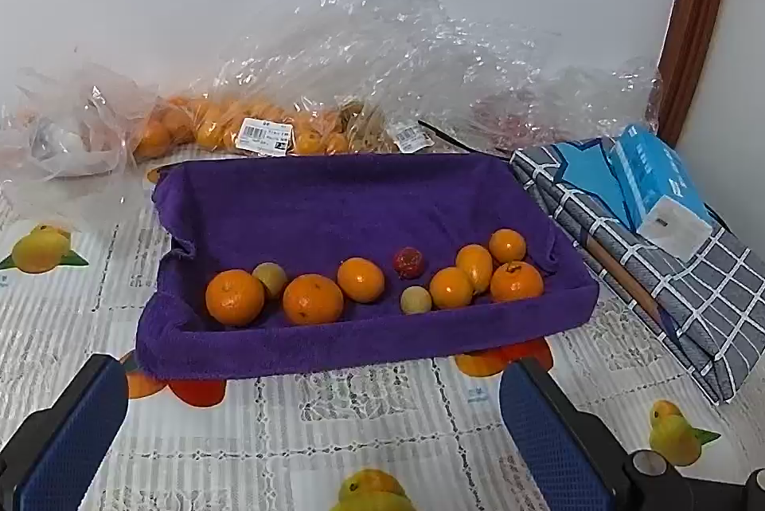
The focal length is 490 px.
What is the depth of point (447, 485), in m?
0.260
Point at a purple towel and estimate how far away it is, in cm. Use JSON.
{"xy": [298, 213], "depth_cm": 44.9}
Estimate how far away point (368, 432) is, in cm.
28.8
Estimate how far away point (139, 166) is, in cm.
50.2
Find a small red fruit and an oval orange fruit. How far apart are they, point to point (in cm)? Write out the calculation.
Small red fruit: pixel (408, 263), depth: about 38.3 cm
Oval orange fruit: pixel (360, 277), depth: about 35.9 cm
Offset across the image: about 4.2 cm
Depth offset = 38.3 - 35.9 = 2.4 cm
Total distance = sqrt(offset across the image^2 + depth offset^2) = sqrt(4.2^2 + 2.4^2) = 4.8 cm
